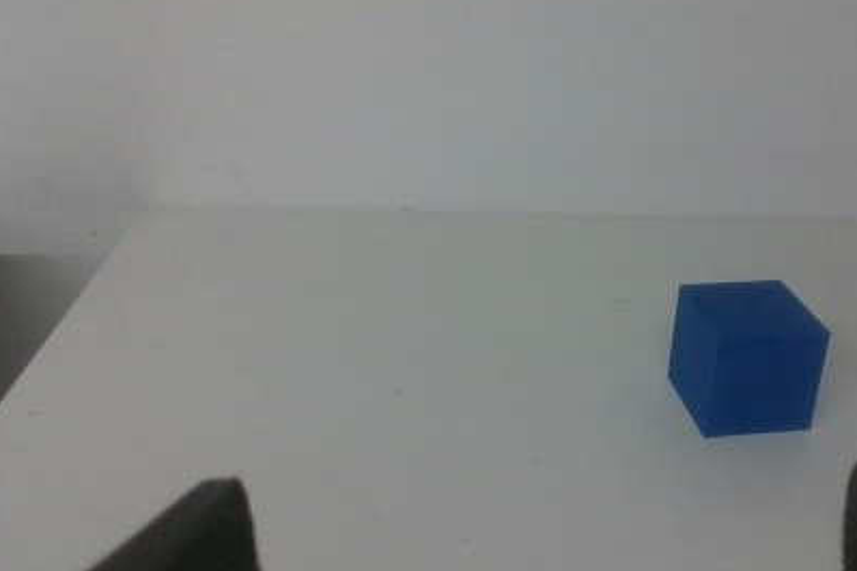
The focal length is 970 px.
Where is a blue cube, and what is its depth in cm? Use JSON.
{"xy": [750, 339], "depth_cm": 41.8}
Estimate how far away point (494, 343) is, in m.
0.517
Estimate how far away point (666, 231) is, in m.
0.660
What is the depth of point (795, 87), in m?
0.635
